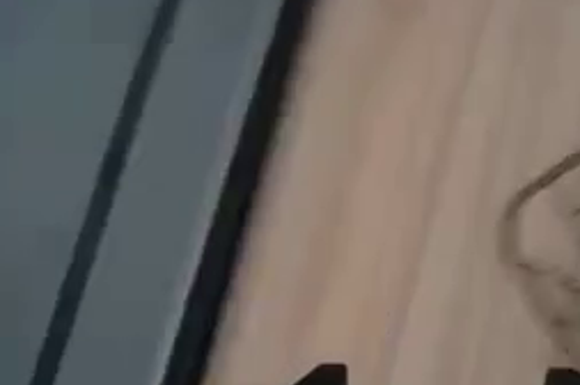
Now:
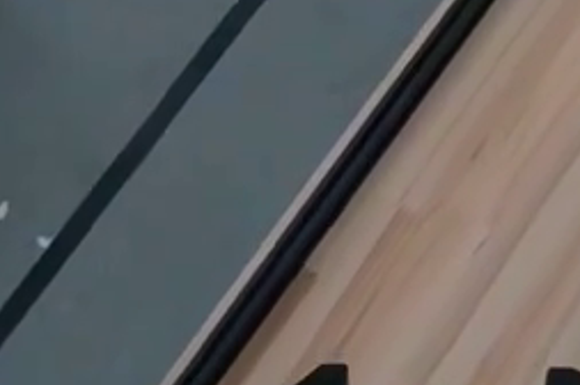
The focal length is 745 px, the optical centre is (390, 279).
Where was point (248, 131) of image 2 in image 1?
[163, 266]
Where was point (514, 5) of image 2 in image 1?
[302, 117]
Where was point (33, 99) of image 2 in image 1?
out of view
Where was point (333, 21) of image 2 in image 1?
[208, 127]
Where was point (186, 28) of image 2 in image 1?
[71, 184]
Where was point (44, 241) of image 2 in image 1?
out of view
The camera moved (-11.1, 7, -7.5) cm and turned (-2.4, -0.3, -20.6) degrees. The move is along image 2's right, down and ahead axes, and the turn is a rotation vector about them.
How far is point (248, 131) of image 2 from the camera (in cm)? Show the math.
Same point in image 1: (163, 266)
Lens distortion: small
Without the rotation = (163, 266) rotated by (2.4, 0.3, 20.6) degrees = (191, 157)
Shift in x = 191 - 248 = -57 px
Pixels from centre = 191 - 390 = -199 px
Depth = (focal length × move right - pixels from centre × move ahead) / shift = (745 × (-11.1) - (-199) × (-7.5)) / (-57) = (-8269.5 - 1492.5) / (-57) = -9762 / (-57) = 171.3 cm
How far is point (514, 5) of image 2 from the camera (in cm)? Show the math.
Same point in image 1: (302, 117)
Lens distortion: small
Without the rotation = (302, 117) rotated by (2.4, 0.3, 20.6) degrees = (374, 64)
Shift in x = 374 - 514 = -140 px
Pixels from centre = 374 - 390 = -16 px
Depth = (focal length × move right - pixels from centre × move ahead) / shift = (745 × (-11.1) - (-16) × (-7.5)) / (-140) = (-8269.5 - 120) / (-140) = -8389.5 / (-140) = 59.9 cm
